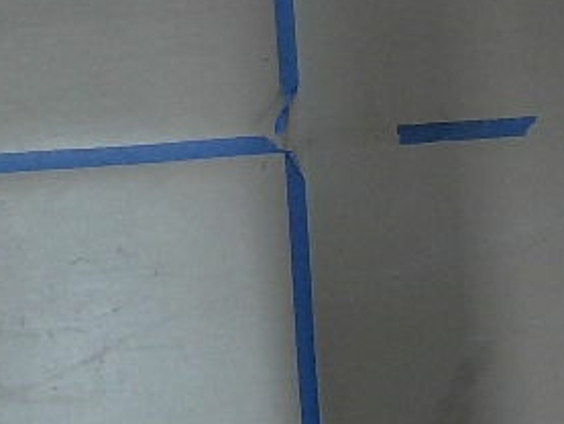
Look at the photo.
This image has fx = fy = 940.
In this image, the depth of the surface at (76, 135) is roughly forty-nine centimetres.
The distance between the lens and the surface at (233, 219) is fifty centimetres.
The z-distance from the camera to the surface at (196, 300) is fifty-one centimetres.
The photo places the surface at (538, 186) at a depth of fifty centimetres.
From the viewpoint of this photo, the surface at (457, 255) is fifty-one centimetres away.
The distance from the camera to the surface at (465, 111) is fifty centimetres.
